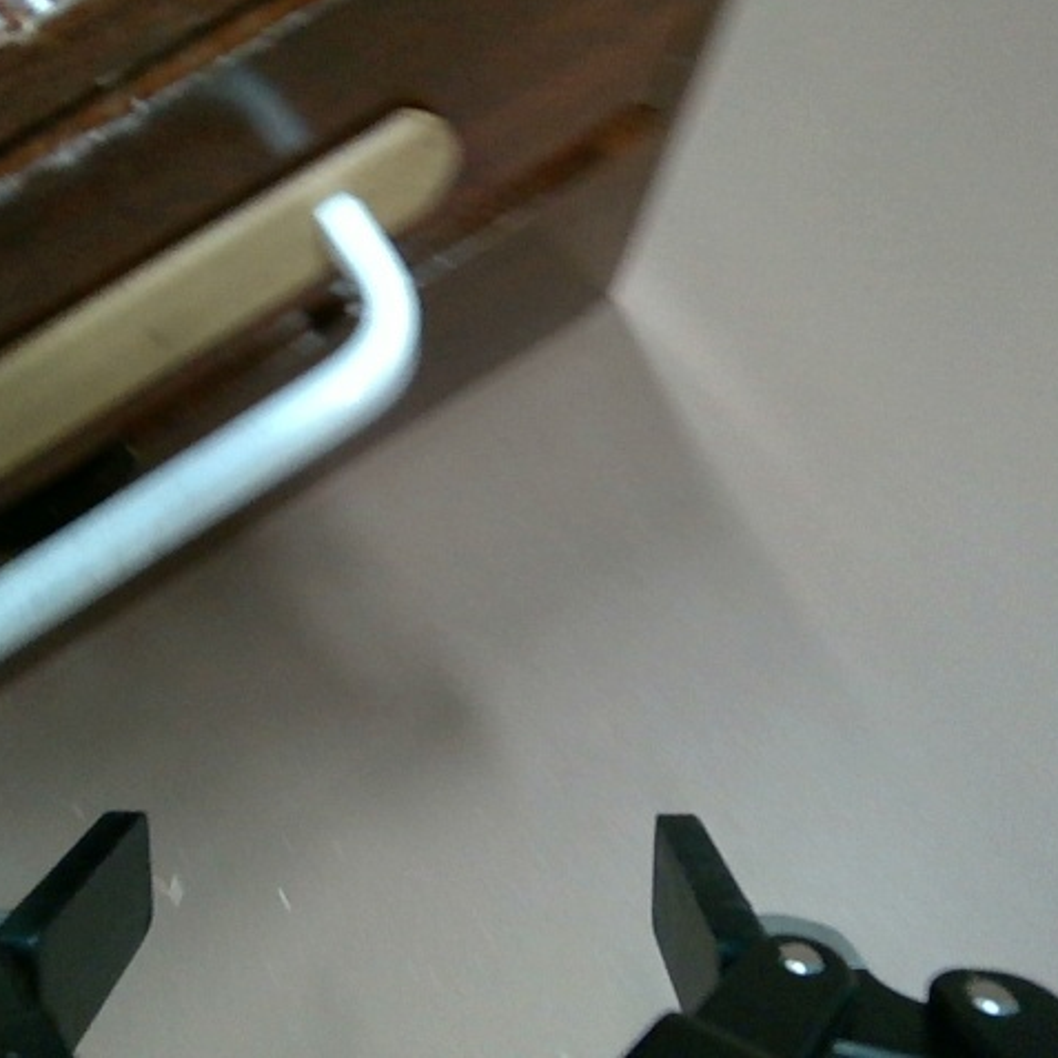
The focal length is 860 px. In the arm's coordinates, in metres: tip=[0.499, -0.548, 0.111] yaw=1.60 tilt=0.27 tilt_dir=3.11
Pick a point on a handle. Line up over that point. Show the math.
Handle: at (331, 402)
Going straight down, the gripper lands at: (419, 793)
Gap right in the picture ≈ -0.009 m
Gap up in the picture ≈ 0.079 m
Picture right, in the arm's axes = (cos(yaw), sin(yaw)) = (cos(1.60), sin(1.60)) = (-0.029, 1.000)
Picture up, in the arm's axes = (-sin(yaw), cos(yaw)) = (-1.000, -0.029)
Move = gap right · picture right + gap up · picture up = -0.009 · (-0.029, 1.000) + 0.079 · (-1.000, -0.029) = (-0.079, -0.011) m
Goal = tip + move = (0.499, -0.548) + (-0.079, -0.011) = (0.420, -0.559) m
Distance to move = √((-0.079)² + (-0.011)²) = 0.080 m
Already lined up (within 0.02 m)? 0.080 ≥ 0.02, so no
